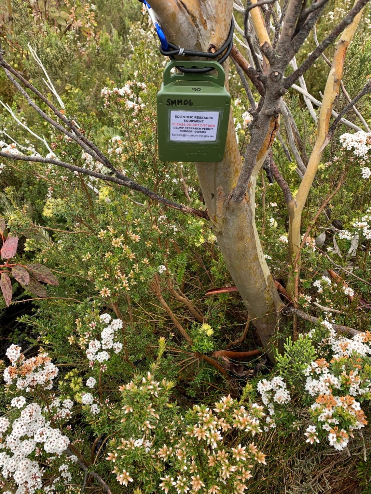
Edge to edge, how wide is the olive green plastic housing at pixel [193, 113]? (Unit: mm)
105 millimetres.
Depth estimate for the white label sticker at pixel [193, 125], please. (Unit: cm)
61.4 centimetres.
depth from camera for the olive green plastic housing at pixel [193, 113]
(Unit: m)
0.602 metres.
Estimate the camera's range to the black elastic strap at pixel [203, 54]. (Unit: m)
0.583 metres.
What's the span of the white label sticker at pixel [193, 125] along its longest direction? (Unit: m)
0.070 metres.
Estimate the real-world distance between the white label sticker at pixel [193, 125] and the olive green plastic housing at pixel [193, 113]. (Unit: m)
0.018 metres.
